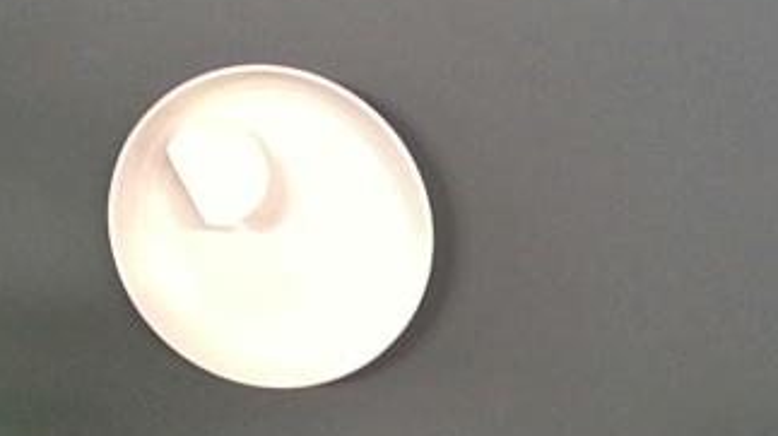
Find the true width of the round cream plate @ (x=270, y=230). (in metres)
0.200 metres
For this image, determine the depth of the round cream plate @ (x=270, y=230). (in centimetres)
56.8 centimetres
